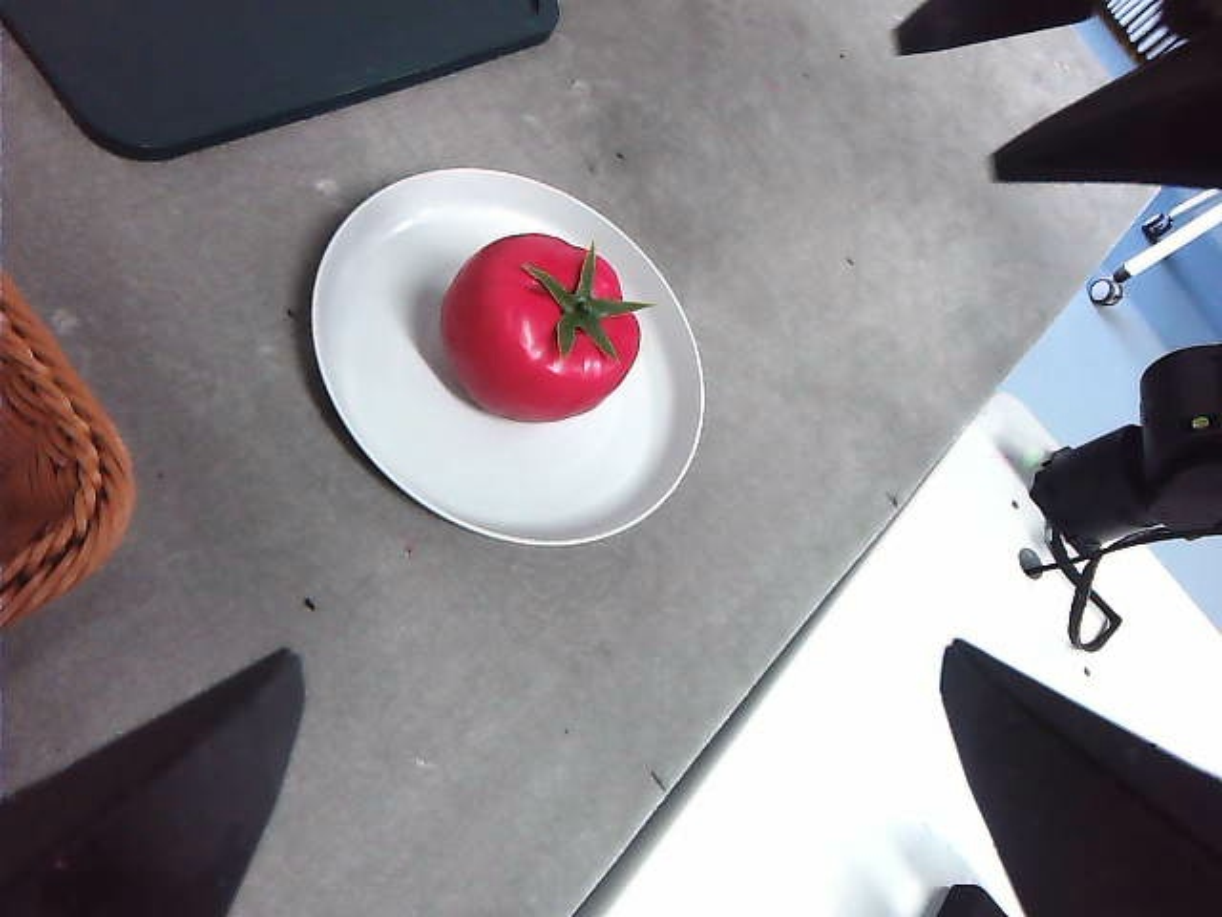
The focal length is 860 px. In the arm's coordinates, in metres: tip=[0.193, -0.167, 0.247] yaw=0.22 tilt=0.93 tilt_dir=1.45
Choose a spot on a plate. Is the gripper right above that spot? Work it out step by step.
Plate: at (380, 381)
Spot straight below the gripper: (361, 829)
Gap right in the picture ≈ -0.019 m, after correcting for the viewing angle (in raw pixels, the point is right of the landing spot)
Gap up in the picture ≈ 0.171 m
Picture right, in the arm's axes = (cos(yaw), sin(yaw)) = (cos(0.22), sin(0.22)) = (0.976, 0.218)
Picture up, in the arm's axes = (-sin(yaw), cos(yaw)) = (-0.218, 0.976)
Move = gap right · picture right + gap up · picture up = -0.019 · (0.976, 0.218) + 0.171 · (-0.218, 0.976) = (-0.056, 0.163) m
Target = tip + move = (0.193, -0.167) + (-0.056, 0.163) = (0.137, -0.004) m
Length of the move = √((-0.056)² + 0.163²) = 0.172 m
Lined up (within 0.02 m)? 0.172 ≥ 0.02, so no
